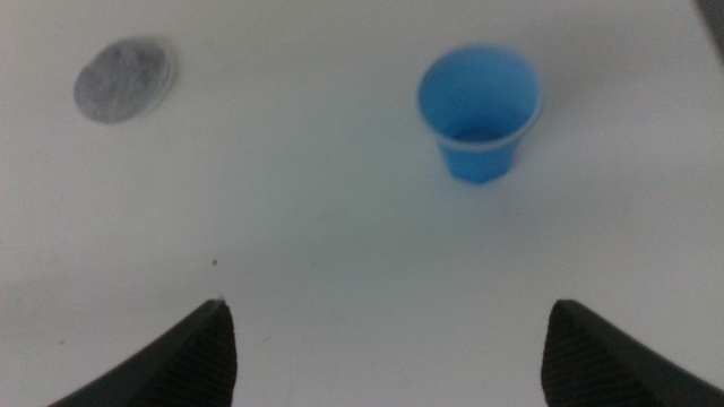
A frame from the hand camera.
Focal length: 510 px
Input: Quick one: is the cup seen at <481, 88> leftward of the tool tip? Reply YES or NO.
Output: NO.
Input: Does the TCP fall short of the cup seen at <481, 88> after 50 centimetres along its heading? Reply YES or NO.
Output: NO.
